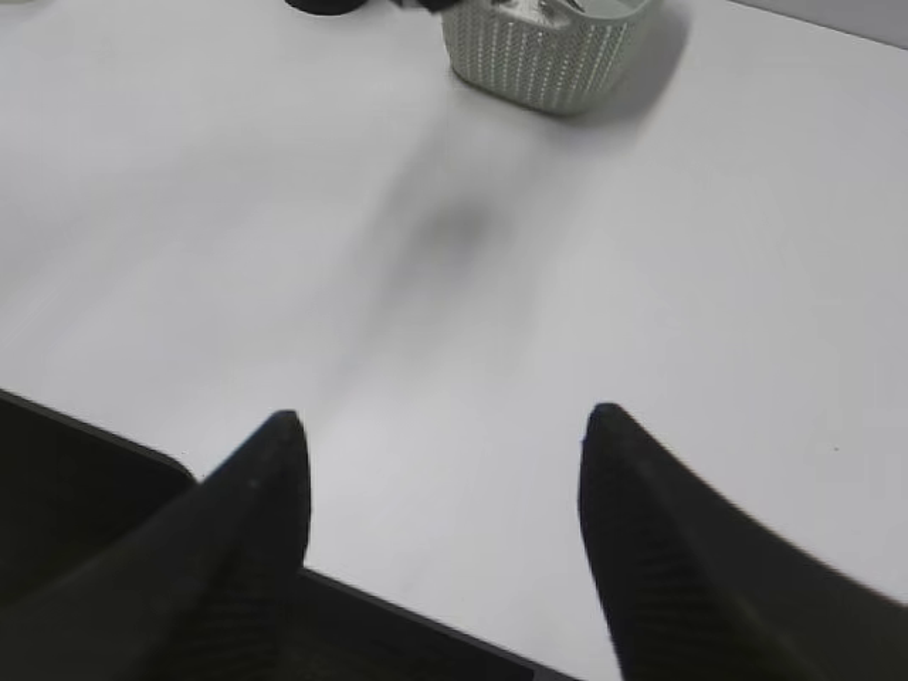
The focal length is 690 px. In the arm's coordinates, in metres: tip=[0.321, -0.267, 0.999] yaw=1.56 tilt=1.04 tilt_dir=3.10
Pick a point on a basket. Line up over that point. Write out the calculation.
Basket: at (538, 64)
Going straight down, the gripper lands at: (416, 672)
Offset right in the image ≈ 0.077 m
Offset up in the image ≈ 0.363 m
Image right, in the arm's axes = (cos(yaw), sin(yaw)) = (cos(1.56), sin(1.56)) = (0.011, 1.000)
Image up, in the arm's axes = (-sin(yaw), cos(yaw)) = (-1.000, 0.011)
Move = offset right × image right + offset up × image up = 0.077 × (0.011, 1.000) + 0.363 × (-1.000, 0.011) = (-0.362, 0.081) m
Goal = tip + move = (0.321, -0.267) + (-0.362, 0.081) = (-0.041, -0.186) m
Length of the move = √((-0.362)² + 0.081²) = 0.371 m
Lined up to begin with (within 0.02 m)? 0.371 ≥ 0.02, so no
